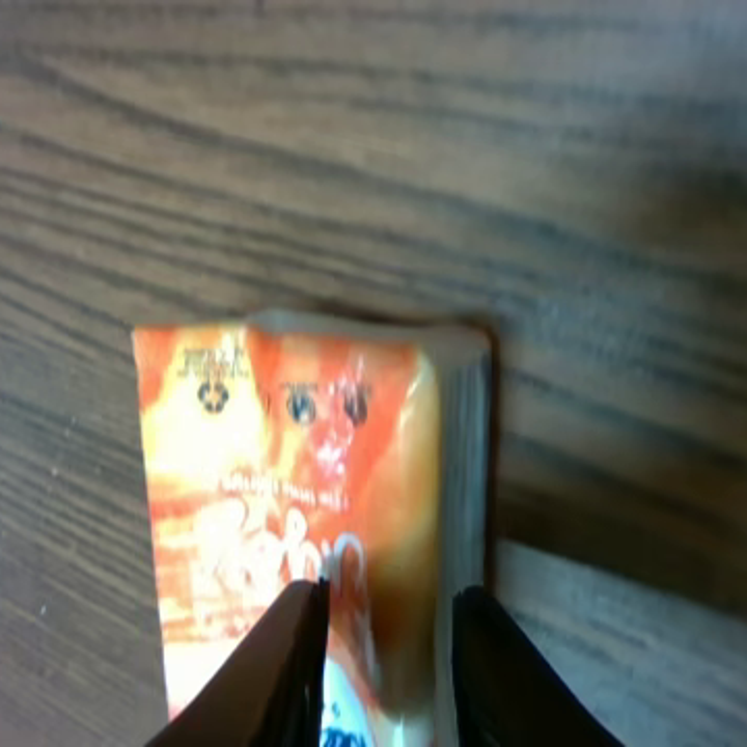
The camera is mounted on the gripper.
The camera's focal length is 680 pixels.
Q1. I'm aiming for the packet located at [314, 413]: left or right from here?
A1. left

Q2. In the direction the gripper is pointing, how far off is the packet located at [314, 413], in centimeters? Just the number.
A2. 1.4

